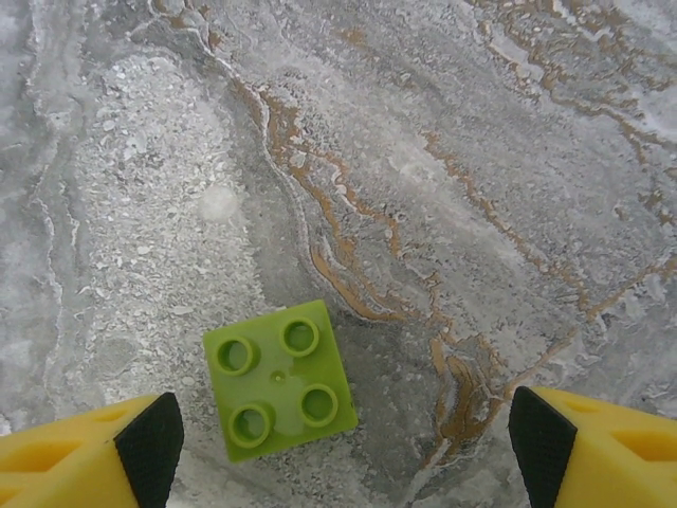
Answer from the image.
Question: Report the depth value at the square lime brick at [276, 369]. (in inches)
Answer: 3.9 in

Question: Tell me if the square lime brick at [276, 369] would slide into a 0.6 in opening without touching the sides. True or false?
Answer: False

